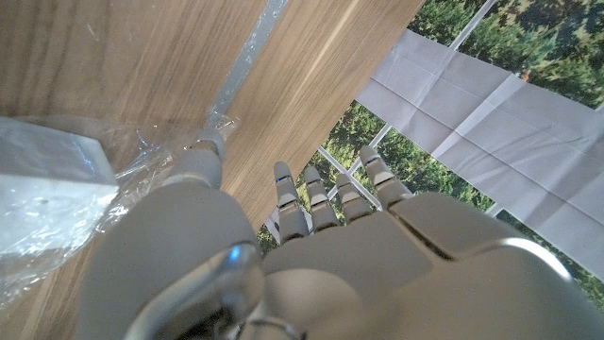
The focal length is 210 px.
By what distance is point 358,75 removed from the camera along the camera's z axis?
0.377 m

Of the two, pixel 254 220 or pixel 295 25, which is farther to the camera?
pixel 254 220

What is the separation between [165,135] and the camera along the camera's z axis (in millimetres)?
199

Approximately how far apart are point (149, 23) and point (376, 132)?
362mm

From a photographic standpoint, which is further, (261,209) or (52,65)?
(261,209)

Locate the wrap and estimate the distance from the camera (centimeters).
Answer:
(142, 161), 20.0 centimeters

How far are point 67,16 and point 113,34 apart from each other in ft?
0.065

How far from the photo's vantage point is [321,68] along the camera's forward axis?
0.970 ft

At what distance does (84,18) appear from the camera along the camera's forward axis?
0.122 metres

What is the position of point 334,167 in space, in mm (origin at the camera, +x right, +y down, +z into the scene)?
(78, -14, 436)

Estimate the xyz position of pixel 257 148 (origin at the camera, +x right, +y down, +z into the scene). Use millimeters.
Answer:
(-59, -36, 309)

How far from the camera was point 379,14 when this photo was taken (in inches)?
12.22

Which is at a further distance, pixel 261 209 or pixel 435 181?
pixel 261 209

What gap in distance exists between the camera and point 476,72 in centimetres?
33.5

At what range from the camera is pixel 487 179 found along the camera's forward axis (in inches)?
12.47

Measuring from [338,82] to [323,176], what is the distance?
174 millimetres

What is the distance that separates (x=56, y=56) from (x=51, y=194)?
0.243 ft

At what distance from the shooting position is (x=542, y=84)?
11.72 inches

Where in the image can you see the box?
(42, 179)
